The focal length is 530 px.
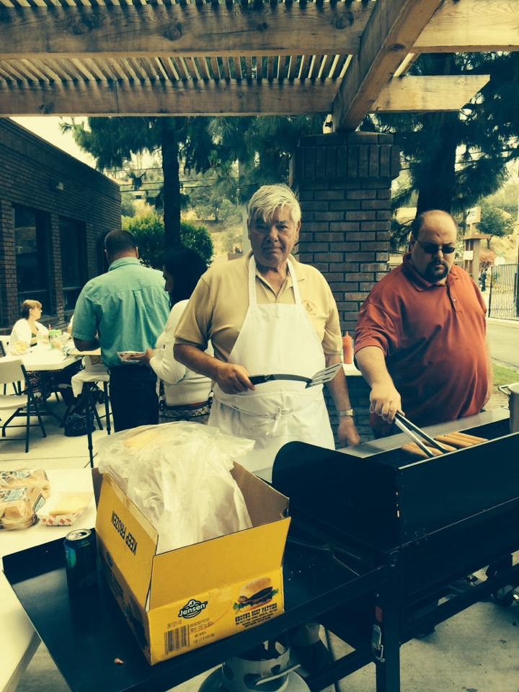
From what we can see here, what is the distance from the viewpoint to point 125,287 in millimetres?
3686

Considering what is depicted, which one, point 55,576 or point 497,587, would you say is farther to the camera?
point 497,587

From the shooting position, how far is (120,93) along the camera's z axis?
3.96m

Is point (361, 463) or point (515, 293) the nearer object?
point (361, 463)

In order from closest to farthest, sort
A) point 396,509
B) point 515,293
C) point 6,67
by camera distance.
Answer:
1. point 396,509
2. point 6,67
3. point 515,293

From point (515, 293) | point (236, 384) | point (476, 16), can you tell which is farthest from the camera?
point (515, 293)

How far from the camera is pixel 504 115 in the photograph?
6.59m

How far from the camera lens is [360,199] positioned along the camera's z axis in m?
4.49

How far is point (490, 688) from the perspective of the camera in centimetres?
213

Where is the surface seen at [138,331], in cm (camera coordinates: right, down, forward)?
(-85, -10, 374)

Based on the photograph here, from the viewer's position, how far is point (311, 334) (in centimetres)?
221

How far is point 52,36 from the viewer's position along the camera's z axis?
294cm

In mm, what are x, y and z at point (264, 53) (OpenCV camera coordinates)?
(27, -1653, 3021)

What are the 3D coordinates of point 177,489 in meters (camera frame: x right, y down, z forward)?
(-0.18, 0.31, 1.16)

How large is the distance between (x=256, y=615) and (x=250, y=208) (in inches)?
60.0

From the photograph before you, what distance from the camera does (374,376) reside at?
210 centimetres

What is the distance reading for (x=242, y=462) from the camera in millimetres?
2055

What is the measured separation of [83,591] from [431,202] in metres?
7.17

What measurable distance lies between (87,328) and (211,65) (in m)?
1.98

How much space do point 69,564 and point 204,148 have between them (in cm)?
1083

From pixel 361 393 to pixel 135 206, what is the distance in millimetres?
69194

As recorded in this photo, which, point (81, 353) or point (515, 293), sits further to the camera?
point (515, 293)

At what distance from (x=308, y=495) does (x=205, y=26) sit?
2644 mm
